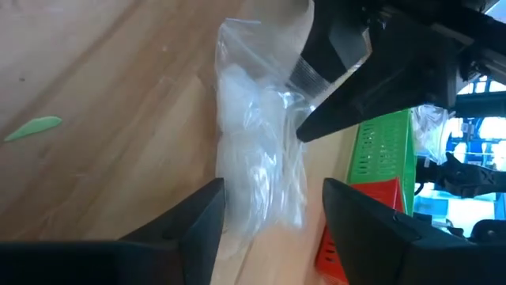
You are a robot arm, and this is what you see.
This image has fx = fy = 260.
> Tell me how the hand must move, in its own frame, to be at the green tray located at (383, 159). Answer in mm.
Right 130 millimeters; down 54 millimeters; forward 160 millimeters
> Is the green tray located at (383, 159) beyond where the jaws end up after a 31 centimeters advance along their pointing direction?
No
